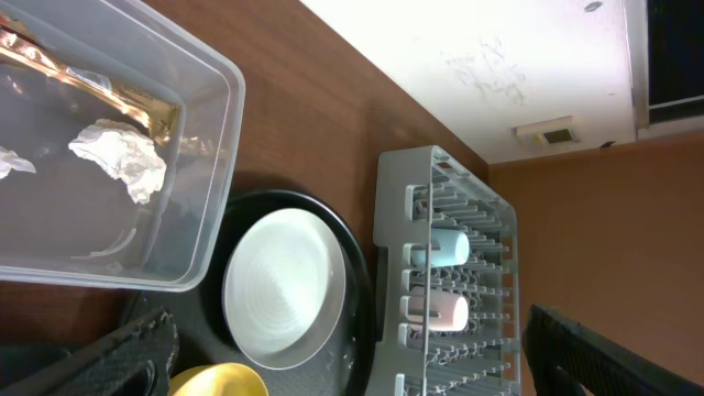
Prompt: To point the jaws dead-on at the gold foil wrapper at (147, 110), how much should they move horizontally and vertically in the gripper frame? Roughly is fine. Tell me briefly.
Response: Just 18 centimeters left and 1 centimeter up.

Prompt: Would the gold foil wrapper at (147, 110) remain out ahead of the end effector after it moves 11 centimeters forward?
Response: Yes.

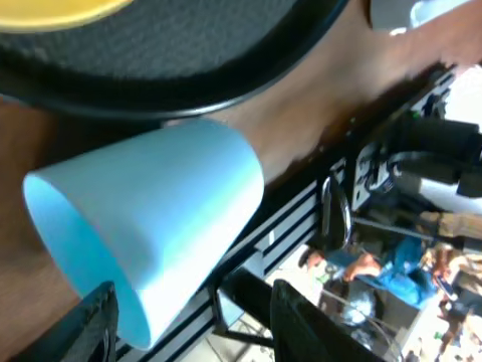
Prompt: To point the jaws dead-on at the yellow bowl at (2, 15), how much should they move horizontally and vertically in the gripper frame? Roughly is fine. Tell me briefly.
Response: Just 4 centimeters left and 7 centimeters up.

